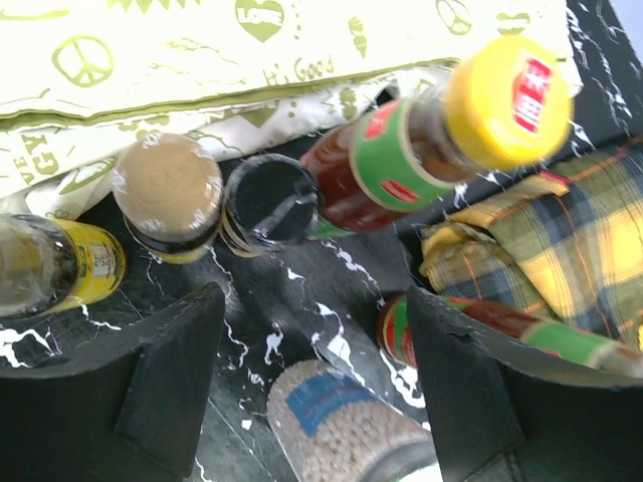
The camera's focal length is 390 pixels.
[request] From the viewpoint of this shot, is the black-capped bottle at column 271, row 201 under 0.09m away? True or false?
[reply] False.
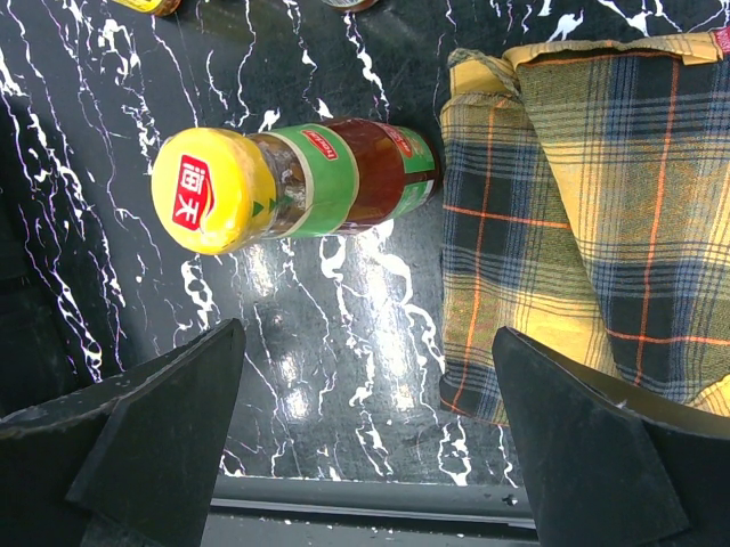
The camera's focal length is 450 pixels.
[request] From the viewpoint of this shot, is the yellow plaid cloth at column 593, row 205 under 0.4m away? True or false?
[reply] True.
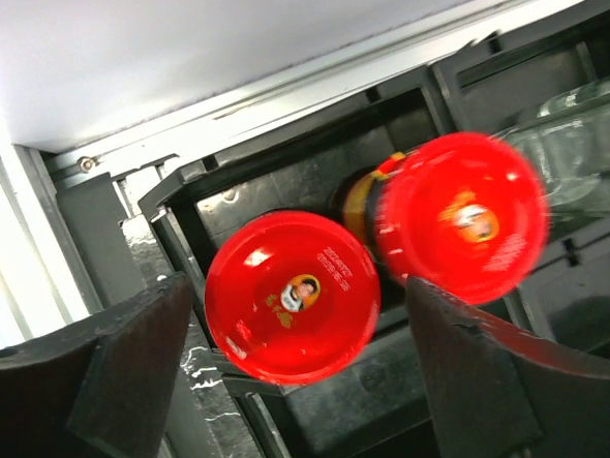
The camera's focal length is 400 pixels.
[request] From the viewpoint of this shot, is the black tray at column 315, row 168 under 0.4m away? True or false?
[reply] True.
